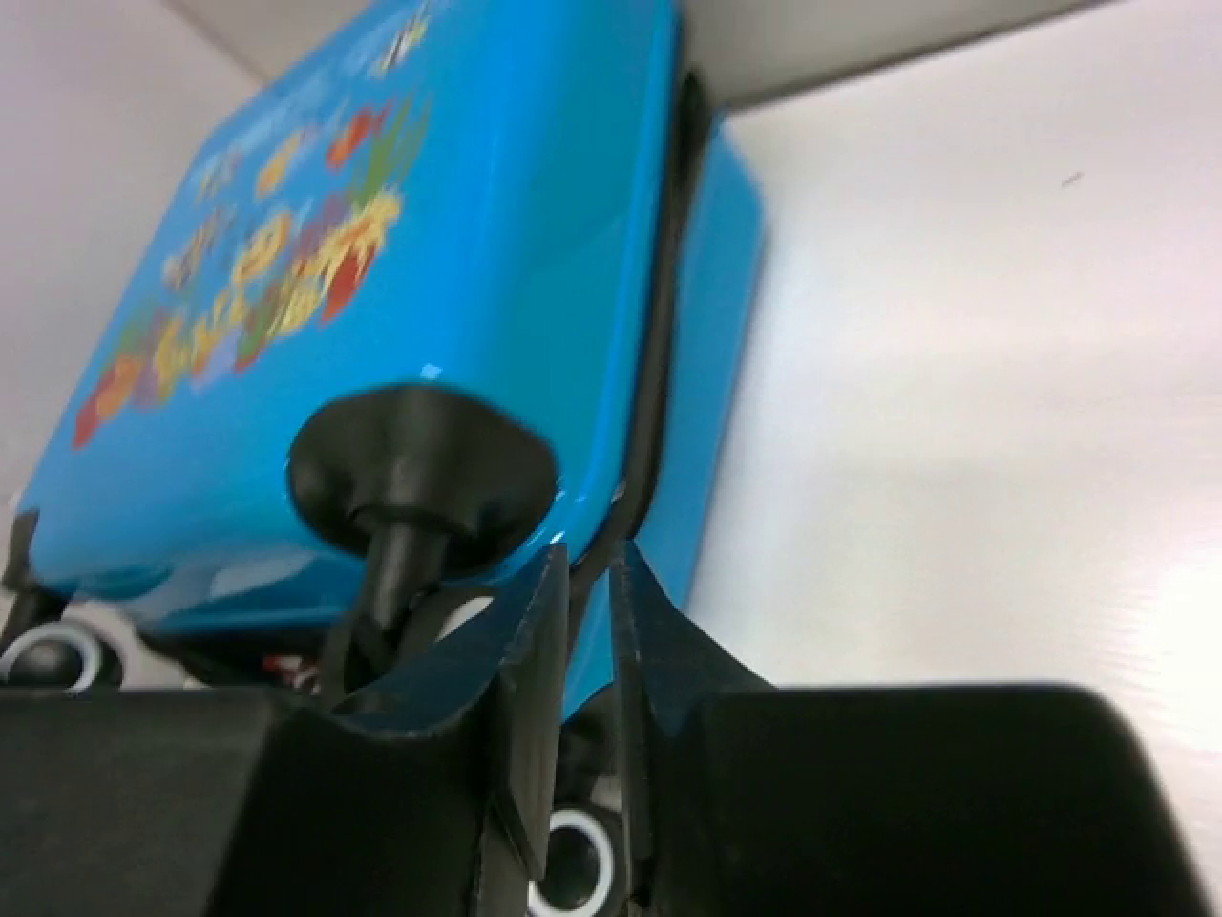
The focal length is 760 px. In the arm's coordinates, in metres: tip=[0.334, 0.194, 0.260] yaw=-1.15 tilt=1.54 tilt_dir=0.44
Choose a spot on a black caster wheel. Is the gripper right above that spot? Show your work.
Black caster wheel: at (583, 883)
Going straight down, the gripper lands at: (931, 797)
Gap right in the picture ~ -0.142 m
Gap up in the picture ~ -0.022 m
Picture right, in the arm's axes = (cos(yaw), sin(yaw)) = (cos(-1.15), sin(-1.15)) = (0.408, -0.913)
Picture up, in the arm's axes = (-sin(yaw), cos(yaw)) = (0.913, 0.408)
Move = gap right * picture right + gap up * picture up = -0.142 * (0.408, -0.913) + (-0.022) * (0.913, 0.408) = (-0.078, 0.121) m
Goal = tip + move = (0.334, 0.194) + (-0.078, 0.121) = (0.256, 0.315) m
Length of the move = sqrt((-0.078)**2 + 0.121**2) = 0.144 m
Lined up (within 0.02 m)? 0.144 >= 0.02, so no
